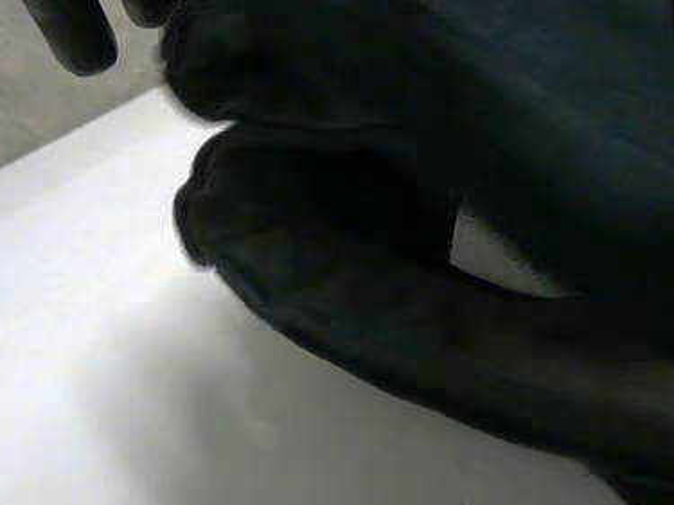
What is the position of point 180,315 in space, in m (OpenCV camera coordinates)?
(-0.055, 0.022, 0.251)

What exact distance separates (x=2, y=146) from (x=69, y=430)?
0.463 metres

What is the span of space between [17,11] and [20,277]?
34.5 centimetres

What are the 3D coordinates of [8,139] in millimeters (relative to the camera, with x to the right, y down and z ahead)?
(-281, -97, 606)

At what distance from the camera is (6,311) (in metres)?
0.313

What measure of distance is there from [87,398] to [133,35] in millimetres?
493

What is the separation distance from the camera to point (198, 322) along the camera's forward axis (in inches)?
9.56

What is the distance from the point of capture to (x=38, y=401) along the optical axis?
0.236 m

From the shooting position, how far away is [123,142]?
0.509m

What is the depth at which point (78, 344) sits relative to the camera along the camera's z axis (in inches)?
10.27

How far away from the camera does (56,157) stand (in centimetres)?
55.9

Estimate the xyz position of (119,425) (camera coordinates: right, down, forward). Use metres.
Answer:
(-0.063, 0.050, 0.208)

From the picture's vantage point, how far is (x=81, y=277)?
313mm

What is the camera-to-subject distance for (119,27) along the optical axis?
633mm

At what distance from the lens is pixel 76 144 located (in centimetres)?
57.1
